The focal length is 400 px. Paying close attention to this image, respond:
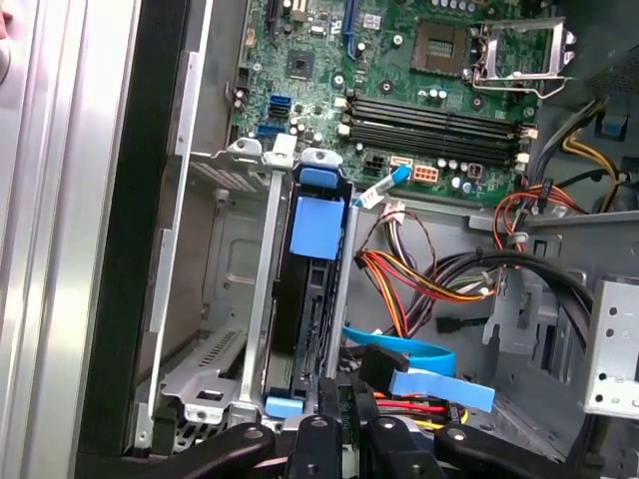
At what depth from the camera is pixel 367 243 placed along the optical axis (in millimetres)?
328

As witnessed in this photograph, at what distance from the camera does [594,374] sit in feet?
0.58

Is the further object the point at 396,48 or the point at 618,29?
the point at 396,48

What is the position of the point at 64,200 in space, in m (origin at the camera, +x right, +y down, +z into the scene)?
(-0.218, -0.038, 0.334)

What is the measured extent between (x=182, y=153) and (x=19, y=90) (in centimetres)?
27.2

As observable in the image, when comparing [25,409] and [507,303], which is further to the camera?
[25,409]

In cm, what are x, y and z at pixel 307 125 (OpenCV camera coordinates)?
(-1.0, -9.7, 31.9)

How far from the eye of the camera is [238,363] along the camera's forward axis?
0.25 meters

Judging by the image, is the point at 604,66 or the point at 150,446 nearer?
the point at 150,446

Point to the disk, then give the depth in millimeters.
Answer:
(312, 299), 185 millimeters

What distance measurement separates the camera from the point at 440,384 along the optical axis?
0.13 meters

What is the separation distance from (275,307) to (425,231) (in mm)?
189

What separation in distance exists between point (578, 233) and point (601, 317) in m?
0.09

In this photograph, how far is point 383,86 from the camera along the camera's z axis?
32.0cm

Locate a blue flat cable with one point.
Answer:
(419,374)

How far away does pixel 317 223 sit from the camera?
179 mm

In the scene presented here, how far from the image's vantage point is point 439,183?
0.32 m

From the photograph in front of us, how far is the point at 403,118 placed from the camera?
1.032 ft

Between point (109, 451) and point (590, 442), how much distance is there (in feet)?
0.73
